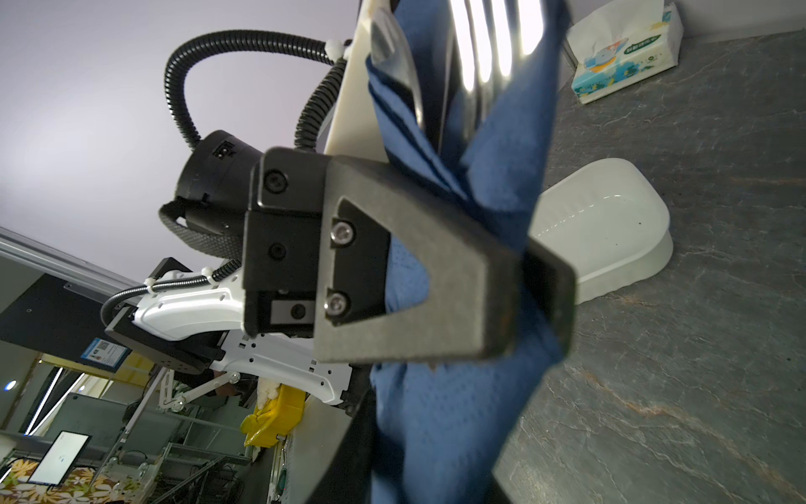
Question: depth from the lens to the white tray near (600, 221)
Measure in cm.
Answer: about 41.8 cm

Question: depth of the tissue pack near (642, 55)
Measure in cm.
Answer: about 44.9 cm

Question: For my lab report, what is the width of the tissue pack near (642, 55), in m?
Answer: about 0.075 m

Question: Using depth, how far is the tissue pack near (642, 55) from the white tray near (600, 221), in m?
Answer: about 0.267 m

